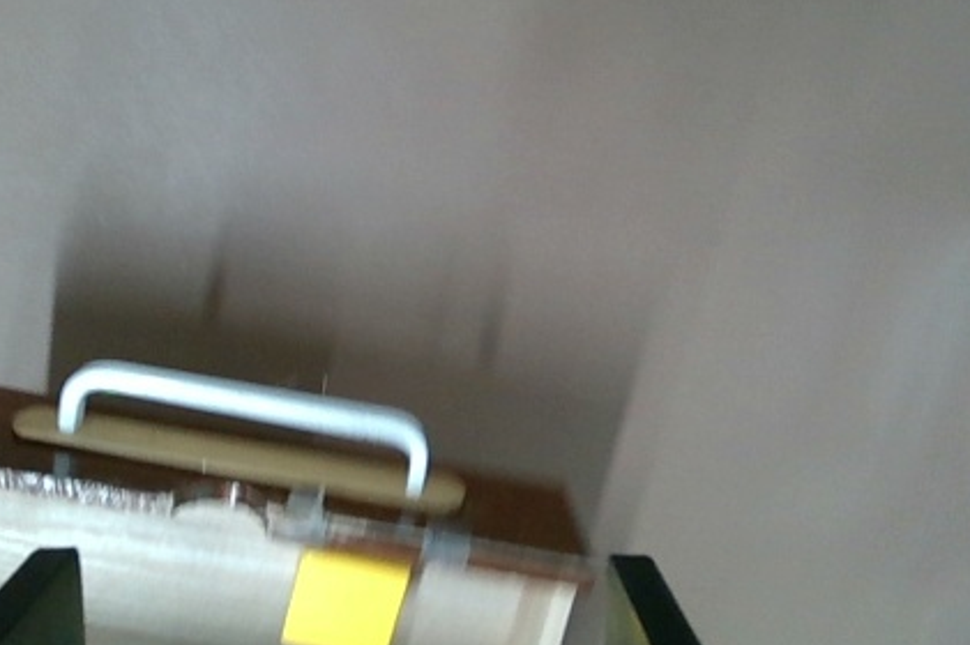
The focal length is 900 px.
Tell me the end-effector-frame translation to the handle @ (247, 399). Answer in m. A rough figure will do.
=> 0.06 meters left; 0.03 meters down; 0.23 meters forward
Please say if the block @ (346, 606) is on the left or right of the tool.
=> left
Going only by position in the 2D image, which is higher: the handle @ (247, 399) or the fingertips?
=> the handle @ (247, 399)
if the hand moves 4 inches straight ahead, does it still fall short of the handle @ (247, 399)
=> yes
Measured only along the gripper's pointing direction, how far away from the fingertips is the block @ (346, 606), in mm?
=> 234 millimeters
